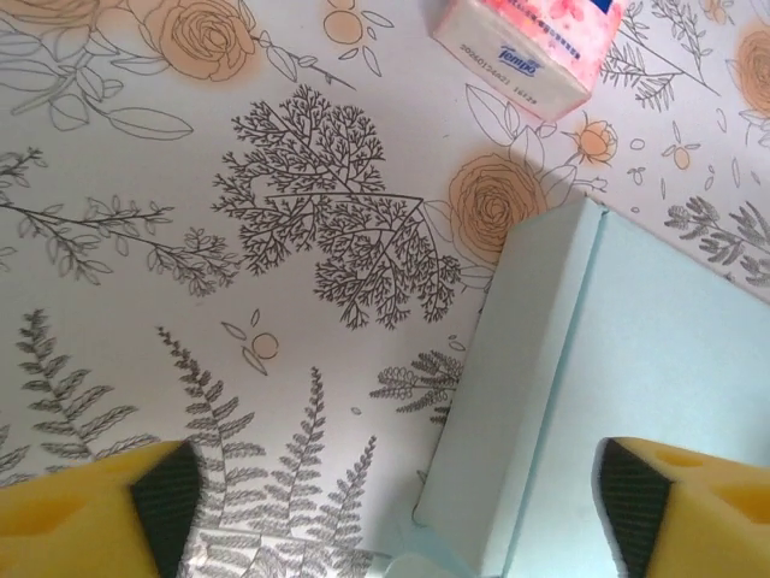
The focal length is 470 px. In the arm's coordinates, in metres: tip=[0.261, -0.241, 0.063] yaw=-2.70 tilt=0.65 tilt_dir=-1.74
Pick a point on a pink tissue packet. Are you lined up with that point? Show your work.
Pink tissue packet: at (538, 51)
Going straight down, the gripper lands at: (331, 416)
Offset right in the image ≈ 0.057 m
Offset up in the image ≈ 0.109 m
Image right, in the arm's axes = (cos(yaw), sin(yaw)) = (cos(-2.70), sin(-2.70)) = (-0.904, -0.427)
Image up, in the arm's axes = (-sin(yaw), cos(yaw)) = (0.427, -0.904)
Move = offset right × image right + offset up × image up = 0.057 × (-0.904, -0.427) + 0.109 × (0.427, -0.904) = (-0.005, -0.123) m
Target = tip + move = (0.261, -0.241) + (-0.005, -0.123) = (0.256, -0.364) m
Length of the move = √((-0.005)² + (-0.123)²) = 0.123 m
Lined up (within 0.02 m)? 0.123 ≥ 0.02, so no
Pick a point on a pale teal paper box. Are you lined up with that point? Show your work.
Pale teal paper box: at (608, 336)
Going straight down, the gripper lands at: (331, 416)
Offset right in the image ≈ 0.066 m
Offset up in the image ≈ 0.023 m
Image right, in the arm's axes = (cos(yaw), sin(yaw)) = (cos(-2.70), sin(-2.70)) = (-0.904, -0.427)
Image up, in the arm's axes = (-sin(yaw), cos(yaw)) = (0.427, -0.904)
Move = offset right × image right + offset up × image up = 0.066 × (-0.904, -0.427) + 0.023 × (0.427, -0.904) = (-0.050, -0.049) m
Target = tip + move = (0.261, -0.241) + (-0.050, -0.049) = (0.211, -0.290) m
Length of the move = √((-0.050)² + (-0.049)²) = 0.070 m
Lined up (within 0.02 m)? 0.070 ≥ 0.02, so no
